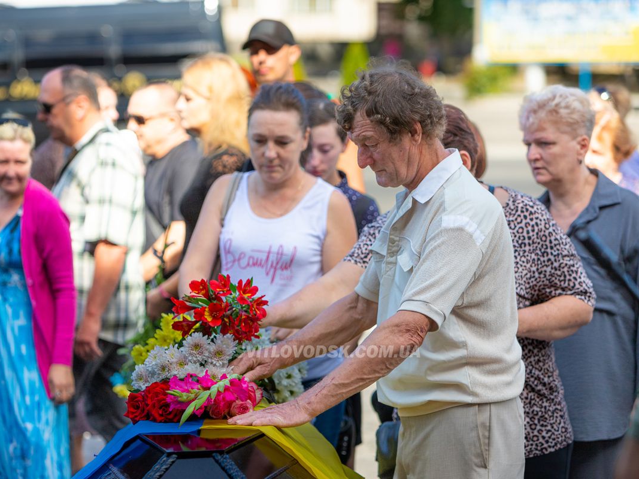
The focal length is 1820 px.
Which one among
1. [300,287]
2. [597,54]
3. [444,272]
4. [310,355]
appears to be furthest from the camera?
[597,54]

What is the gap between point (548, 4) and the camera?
63.7 m

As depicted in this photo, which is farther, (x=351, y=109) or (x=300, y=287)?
(x=300, y=287)

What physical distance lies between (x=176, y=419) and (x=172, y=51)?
1141 inches

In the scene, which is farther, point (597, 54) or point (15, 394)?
point (597, 54)

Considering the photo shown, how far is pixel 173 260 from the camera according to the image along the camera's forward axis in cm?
924

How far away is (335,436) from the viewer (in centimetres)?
736

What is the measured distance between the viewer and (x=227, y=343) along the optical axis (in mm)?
5361

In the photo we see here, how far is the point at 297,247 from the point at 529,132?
103cm

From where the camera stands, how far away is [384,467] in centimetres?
585

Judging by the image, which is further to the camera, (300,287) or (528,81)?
(528,81)

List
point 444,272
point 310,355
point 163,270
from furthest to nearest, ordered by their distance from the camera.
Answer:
point 163,270 → point 310,355 → point 444,272

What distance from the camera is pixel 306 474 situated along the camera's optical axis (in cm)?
480

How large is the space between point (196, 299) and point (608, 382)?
6.60 feet

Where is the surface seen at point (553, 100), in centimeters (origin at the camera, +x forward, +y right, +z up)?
(714, 92, 55)

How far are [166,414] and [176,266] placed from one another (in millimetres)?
4245

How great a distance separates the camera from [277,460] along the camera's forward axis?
4.77 meters

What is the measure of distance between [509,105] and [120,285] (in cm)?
5436

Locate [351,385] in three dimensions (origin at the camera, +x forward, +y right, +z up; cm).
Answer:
(460, 8, -37)

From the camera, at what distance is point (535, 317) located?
5.80 meters

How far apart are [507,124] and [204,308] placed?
47.8 metres

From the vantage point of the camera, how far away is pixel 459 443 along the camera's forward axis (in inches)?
191

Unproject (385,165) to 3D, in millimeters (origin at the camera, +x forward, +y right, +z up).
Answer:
(4792, 175, 195)
